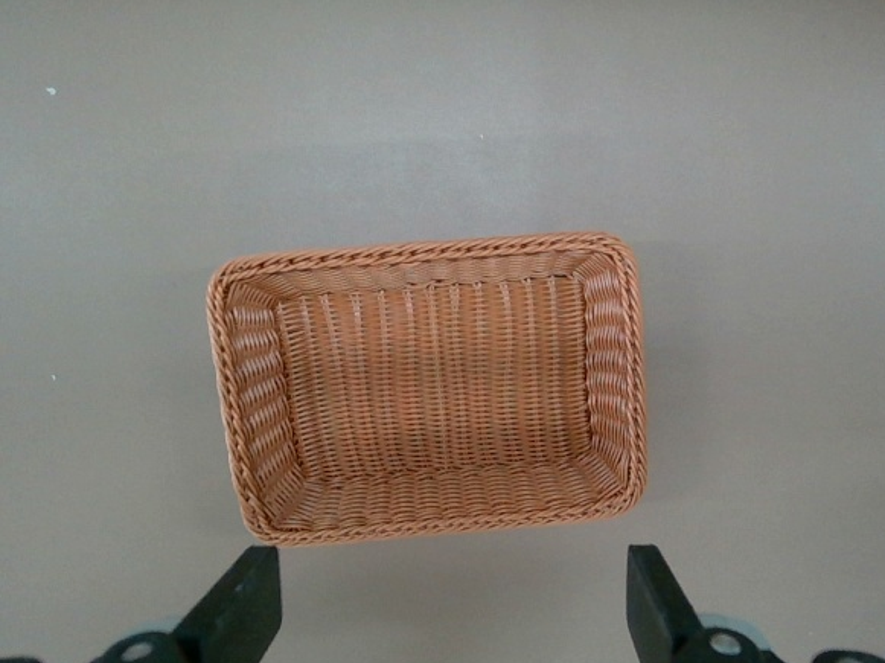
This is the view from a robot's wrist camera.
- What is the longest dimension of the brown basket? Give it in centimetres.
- It's about 33.9 cm long.
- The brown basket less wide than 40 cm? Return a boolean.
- true
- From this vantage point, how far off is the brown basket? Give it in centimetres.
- 53.6 cm from the camera.
